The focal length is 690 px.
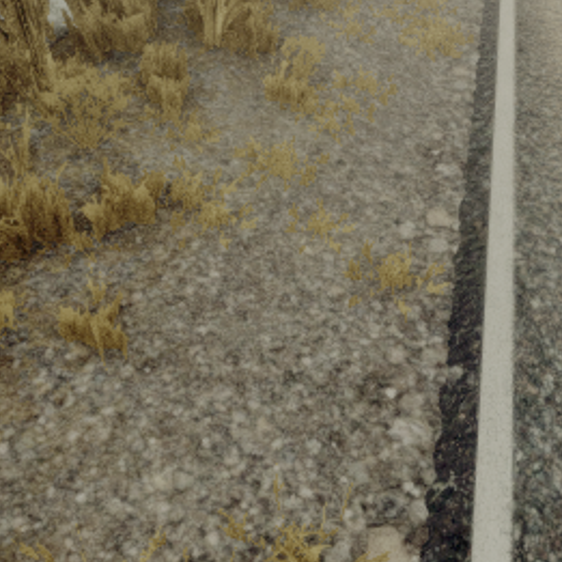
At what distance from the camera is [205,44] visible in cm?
596

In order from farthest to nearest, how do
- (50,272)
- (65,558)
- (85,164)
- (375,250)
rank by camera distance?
1. (85,164)
2. (375,250)
3. (50,272)
4. (65,558)

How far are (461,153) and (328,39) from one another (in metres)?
2.05

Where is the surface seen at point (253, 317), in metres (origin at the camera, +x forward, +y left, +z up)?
(3.98, 0.13, -0.18)

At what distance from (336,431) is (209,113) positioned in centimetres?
286

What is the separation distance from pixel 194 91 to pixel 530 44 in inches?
140

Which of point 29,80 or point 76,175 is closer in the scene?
point 76,175

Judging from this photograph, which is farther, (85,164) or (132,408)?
(85,164)

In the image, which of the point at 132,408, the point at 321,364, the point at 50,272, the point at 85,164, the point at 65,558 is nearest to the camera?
the point at 65,558

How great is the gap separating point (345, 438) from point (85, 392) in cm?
125

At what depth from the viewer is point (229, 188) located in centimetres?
466

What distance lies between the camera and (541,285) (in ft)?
13.5

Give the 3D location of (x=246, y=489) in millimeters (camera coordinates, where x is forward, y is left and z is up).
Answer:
(3290, 123, -895)

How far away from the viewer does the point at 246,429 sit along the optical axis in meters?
3.50

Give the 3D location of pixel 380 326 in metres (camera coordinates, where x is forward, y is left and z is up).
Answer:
(4.00, -0.58, -0.24)

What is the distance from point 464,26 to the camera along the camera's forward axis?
7.07 metres

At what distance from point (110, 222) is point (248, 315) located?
1037 mm

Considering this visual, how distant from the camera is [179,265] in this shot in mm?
4198

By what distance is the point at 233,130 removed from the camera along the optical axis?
522 centimetres

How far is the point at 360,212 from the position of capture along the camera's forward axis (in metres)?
4.70

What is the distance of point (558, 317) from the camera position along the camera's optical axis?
12.9 feet

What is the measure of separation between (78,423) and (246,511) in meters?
0.88

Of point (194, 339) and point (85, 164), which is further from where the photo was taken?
point (85, 164)
